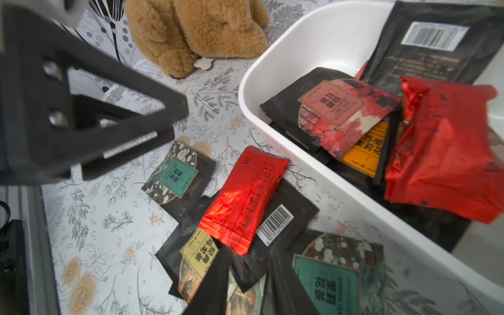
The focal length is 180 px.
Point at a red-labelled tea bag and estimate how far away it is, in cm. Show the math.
Location: (231, 219)
Endpoints: (221, 242), (263, 152)
Size in pixels = √((263 - 221)² + (242 - 152)²) = 99 px
Actual size ≈ 9.5 cm
Distance = focal length × actual size / size in pixels = 180 × 9.5 / 99 = 17.3 cm
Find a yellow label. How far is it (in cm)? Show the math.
Location: (361, 158)
Endpoints: (357, 169), (381, 121)
Size in pixels = √((381 - 357)² + (169 - 121)²) = 54 px
Actual size ≈ 4.5 cm
Distance = focal length × actual size / size in pixels = 180 × 4.5 / 54 = 15.0 cm
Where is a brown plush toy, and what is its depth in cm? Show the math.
Location: (218, 26)
Endpoints: (133, 39), (266, 39)
Size in pixels = 266 - 133 = 133 px
Actual size ≈ 21.4 cm
Distance = focal length × actual size / size in pixels = 180 × 21.4 / 133 = 29.0 cm
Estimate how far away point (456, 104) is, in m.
0.10
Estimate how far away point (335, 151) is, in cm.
15.0
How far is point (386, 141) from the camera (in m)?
0.14
